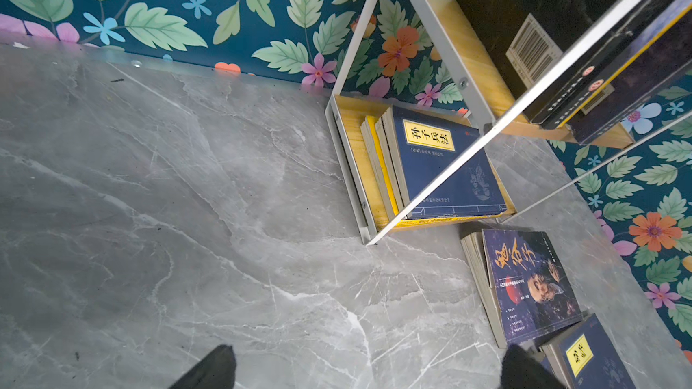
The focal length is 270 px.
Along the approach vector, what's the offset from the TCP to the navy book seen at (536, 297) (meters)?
Around 0.256 meters to go.

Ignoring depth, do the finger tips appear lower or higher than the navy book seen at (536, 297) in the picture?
In the picture, the finger tips appear lower than the navy book seen at (536, 297).

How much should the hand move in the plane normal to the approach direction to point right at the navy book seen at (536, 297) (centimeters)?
Move the gripper 26.5 centimeters right and 22.5 centimeters down.

